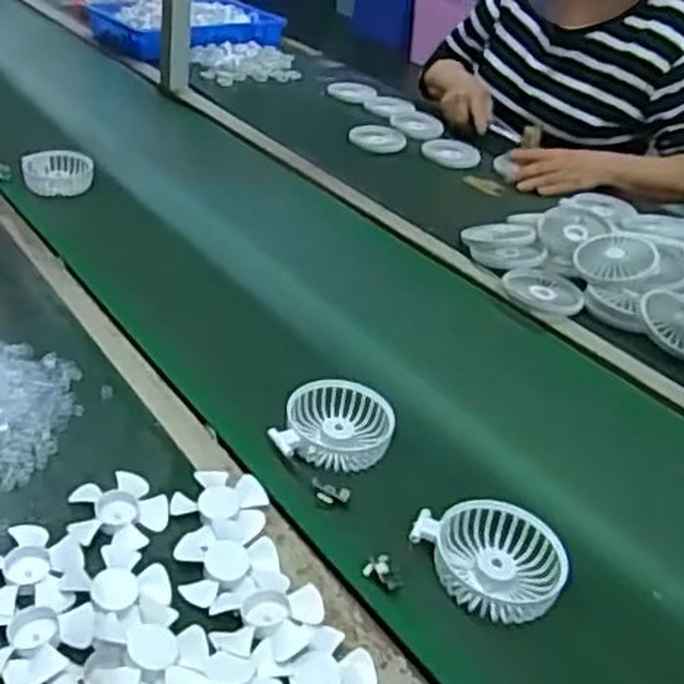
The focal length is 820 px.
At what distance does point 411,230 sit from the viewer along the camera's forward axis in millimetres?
1092

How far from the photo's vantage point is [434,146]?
1369mm

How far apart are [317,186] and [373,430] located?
566 mm

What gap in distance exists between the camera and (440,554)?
0.620 metres

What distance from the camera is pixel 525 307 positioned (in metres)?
0.968

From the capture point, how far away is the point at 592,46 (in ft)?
4.813

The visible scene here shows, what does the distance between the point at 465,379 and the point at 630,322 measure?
193mm

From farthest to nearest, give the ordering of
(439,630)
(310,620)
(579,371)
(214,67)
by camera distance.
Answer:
1. (214,67)
2. (579,371)
3. (439,630)
4. (310,620)

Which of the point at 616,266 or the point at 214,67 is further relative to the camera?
the point at 214,67

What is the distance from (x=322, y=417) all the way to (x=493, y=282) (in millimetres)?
351

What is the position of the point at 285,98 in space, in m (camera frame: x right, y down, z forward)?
(-0.110, -0.479, 1.583)

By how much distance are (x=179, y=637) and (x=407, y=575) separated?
6.92 inches

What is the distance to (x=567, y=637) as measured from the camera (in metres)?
0.620

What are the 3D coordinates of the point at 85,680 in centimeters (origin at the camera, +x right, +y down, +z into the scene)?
(-15.3, 20.1, 49.5)

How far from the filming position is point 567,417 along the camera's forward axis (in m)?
0.852

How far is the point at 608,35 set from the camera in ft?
4.751

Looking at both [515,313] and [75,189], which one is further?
[75,189]

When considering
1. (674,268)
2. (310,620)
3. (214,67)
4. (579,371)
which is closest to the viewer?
(310,620)

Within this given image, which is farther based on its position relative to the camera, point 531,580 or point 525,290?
point 525,290

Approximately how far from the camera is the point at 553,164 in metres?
1.311

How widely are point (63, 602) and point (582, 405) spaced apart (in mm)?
543

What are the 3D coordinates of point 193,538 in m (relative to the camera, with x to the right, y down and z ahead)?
(-0.107, 0.141, 0.597)

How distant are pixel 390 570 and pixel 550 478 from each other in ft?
0.822
